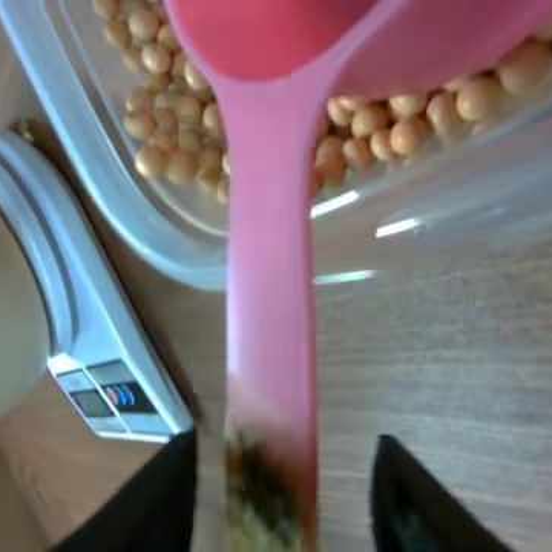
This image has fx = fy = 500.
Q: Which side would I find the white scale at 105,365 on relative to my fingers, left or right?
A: Left
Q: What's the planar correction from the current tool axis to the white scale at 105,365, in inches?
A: Left: 4.4 in, down: 4.1 in
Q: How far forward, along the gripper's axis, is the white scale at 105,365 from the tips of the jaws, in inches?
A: Roughly 7.0 in
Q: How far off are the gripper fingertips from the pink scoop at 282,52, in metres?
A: Roughly 0.071 m
